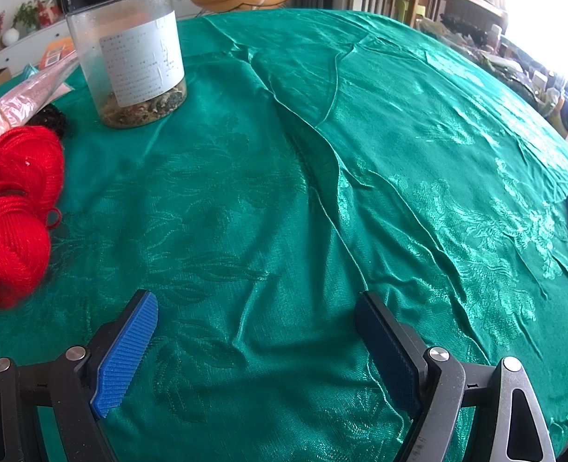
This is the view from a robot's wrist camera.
1. I'd like the distance from the camera to the point at (249, 448). (Unit: cm) Roughly is fine.
approximately 8 centimeters
2. i need the depth for the point at (65, 142)
(Unit: cm) Roughly is fine.
approximately 18 centimeters
3. Can you measure the point at (249, 448) to the point at (223, 113)? (Unit: cm) Roughly is fine.
approximately 21 centimeters
